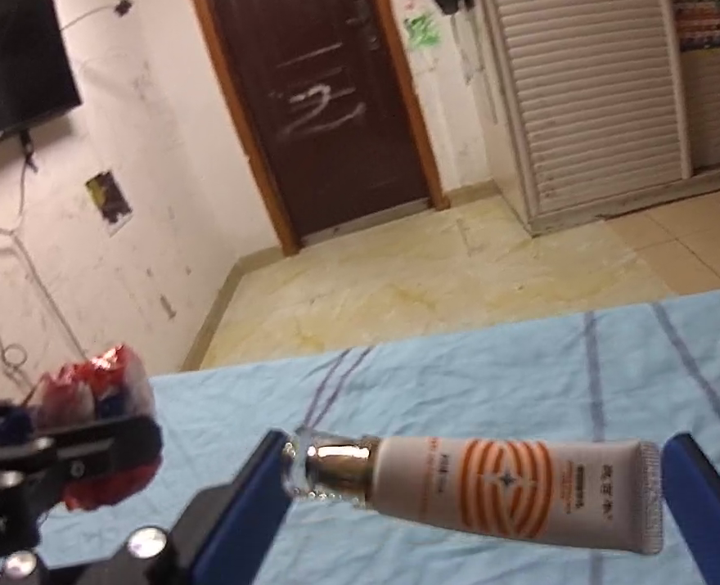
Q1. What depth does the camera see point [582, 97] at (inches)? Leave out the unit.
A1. 67.1

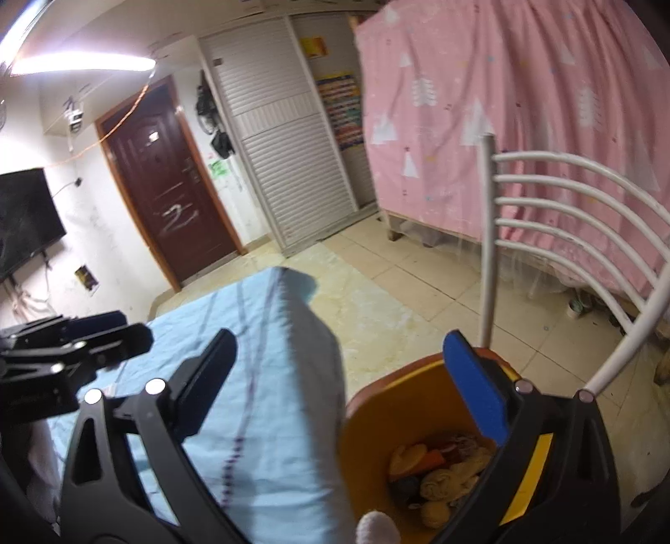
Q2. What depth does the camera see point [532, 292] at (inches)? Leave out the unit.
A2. 32.7

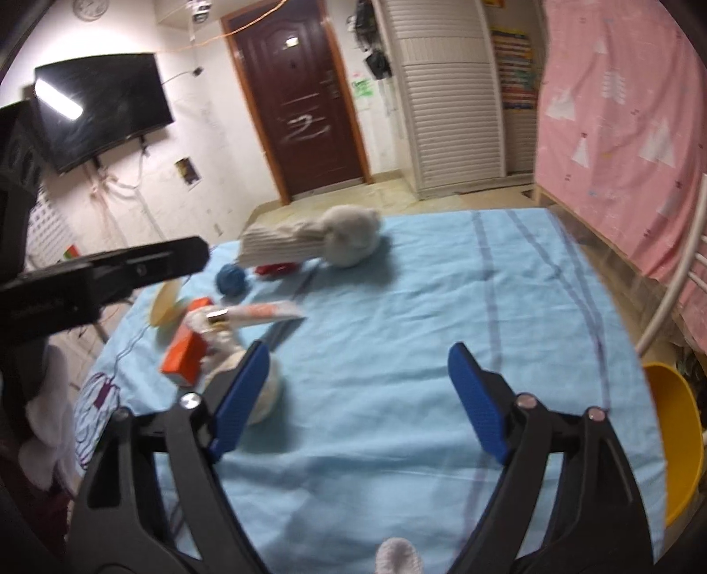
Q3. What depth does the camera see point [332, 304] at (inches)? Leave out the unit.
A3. 9.1

